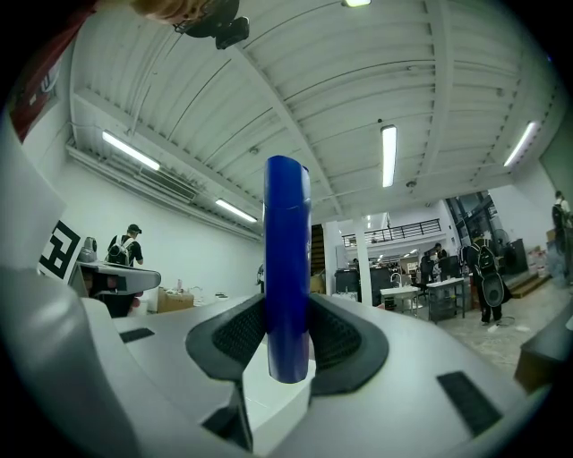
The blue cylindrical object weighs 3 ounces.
1. Let me know the depth of pixel <316, 251>. Answer in feet. Tell me briefly.
The depth of pixel <316, 251> is 16.3 feet.
2. Given pixel <406, 205> and the blue bottle at <286, 268>, return the one closer to the camera. Answer in a sentence.
Checking pixel <406, 205> against the blue bottle at <286, 268>, the one with less depth is the blue bottle at <286, 268>.
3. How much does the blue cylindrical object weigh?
3 ounces
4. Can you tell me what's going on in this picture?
A wide-angle gripper camera shows a blue cylindrical object held between two dark fingers in a large white workshop-like room, with several people in the background.
5. Which is nearer to the camera, would you say: pixel <171, 258> or pixel <209, 128>? Answer in a sentence.
Measured from the camera, the closer of pixel <171, 258> and pixel <209, 128> is pixel <209, 128>.
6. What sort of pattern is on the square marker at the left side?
It has a blocky black-and-white pattern, like a printed tracking tag.
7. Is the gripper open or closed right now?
It is closed around an object, with a finger pressed against each side.
